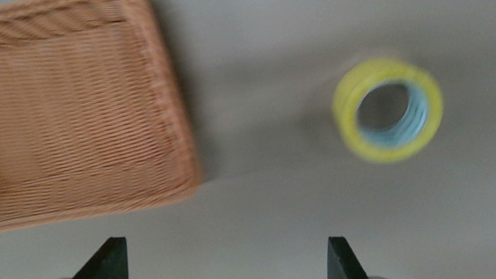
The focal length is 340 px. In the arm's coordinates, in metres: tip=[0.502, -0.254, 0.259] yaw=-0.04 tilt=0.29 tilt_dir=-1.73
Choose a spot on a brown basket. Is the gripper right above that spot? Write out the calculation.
Brown basket: at (77, 129)
Where the gripper would land: (247, 91)
Offset right in the picture ≈ -0.207 m
Offset up in the picture ≈ -0.045 m
Picture right, in the arm's axes = (cos(yaw), sin(yaw)) = (cos(-0.04), sin(-0.04)) = (0.999, -0.040)
Picture up, in the arm's axes = (-sin(yaw), cos(yaw)) = (0.040, 0.999)
Move = offset right × picture right + offset up × picture up = -0.207 × (0.999, -0.040) + (-0.045) × (0.040, 0.999) = (-0.209, -0.037) m
Goal = tip + move = (0.502, -0.254) + (-0.209, -0.037) = (0.293, -0.291) m
Distance to move = √((-0.209)² + (-0.037)²) = 0.212 m
Lined up (within 0.02 m)? 0.212 ≥ 0.02, so no
